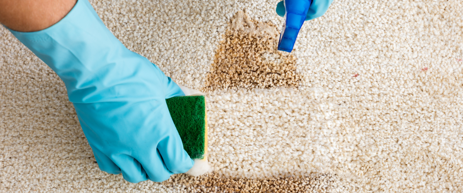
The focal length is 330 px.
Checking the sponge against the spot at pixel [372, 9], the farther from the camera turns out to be the spot at pixel [372, 9].
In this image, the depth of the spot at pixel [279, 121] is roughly 38.8 centimeters.
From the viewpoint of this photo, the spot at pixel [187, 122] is 35.5 centimeters away.
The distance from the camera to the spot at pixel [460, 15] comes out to 42.8 centimeters.
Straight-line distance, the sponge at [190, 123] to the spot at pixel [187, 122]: 0.4 centimeters.
